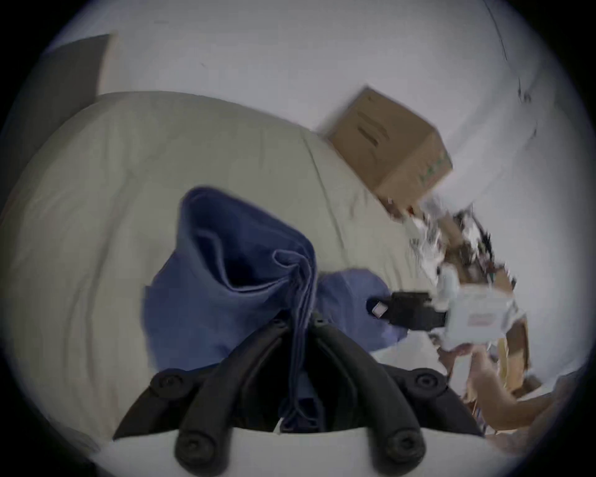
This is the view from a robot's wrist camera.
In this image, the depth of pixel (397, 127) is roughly 0.701 m.
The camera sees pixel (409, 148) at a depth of 0.663 m.
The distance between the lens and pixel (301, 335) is 0.085 m.
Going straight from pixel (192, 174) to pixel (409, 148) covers 0.882 m.
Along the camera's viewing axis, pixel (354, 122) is 0.923 m out.
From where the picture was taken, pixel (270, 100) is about 0.788 m away.
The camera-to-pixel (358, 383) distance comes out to 0.046 m.
